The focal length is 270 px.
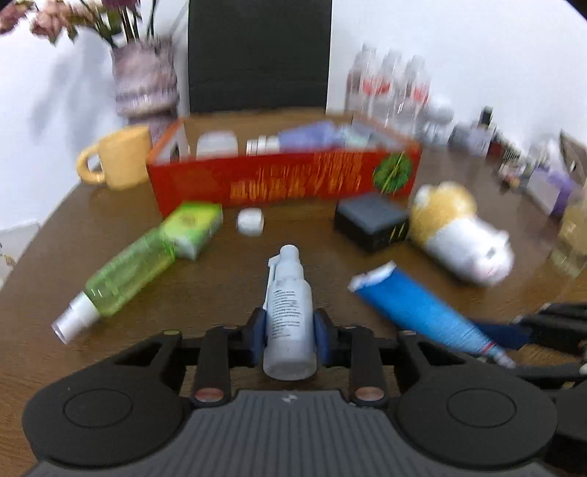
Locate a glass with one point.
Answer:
[572,235]

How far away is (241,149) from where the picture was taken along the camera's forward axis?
47.4 centimetres

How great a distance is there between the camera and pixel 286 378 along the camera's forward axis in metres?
0.123

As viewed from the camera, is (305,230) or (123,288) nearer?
(123,288)

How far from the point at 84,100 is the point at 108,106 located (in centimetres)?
7.6

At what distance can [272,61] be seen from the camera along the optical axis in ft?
1.302

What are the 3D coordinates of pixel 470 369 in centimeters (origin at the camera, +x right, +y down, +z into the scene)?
(5.1, 3.5, 6.0)

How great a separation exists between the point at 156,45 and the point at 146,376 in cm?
51.4

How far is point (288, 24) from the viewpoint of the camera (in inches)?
13.99

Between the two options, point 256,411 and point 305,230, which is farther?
point 305,230

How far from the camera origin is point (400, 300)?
18.5 cm

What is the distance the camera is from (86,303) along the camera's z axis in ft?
0.525

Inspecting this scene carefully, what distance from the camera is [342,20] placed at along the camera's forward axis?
0.439 m

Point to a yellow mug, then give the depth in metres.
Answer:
[117, 157], 0.333 metres

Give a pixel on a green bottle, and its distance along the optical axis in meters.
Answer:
[124,271], 0.191 meters

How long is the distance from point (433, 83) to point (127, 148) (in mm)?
716

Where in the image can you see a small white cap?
(250, 221)

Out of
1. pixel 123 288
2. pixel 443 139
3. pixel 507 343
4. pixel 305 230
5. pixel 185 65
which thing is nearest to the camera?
pixel 507 343

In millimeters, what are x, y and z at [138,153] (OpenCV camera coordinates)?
(-232, -142, 353)

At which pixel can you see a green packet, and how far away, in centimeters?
[192, 227], 24.7 centimeters

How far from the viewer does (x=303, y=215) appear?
30.3 cm

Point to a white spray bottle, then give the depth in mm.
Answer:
[288,312], 131 mm

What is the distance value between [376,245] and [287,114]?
0.325m
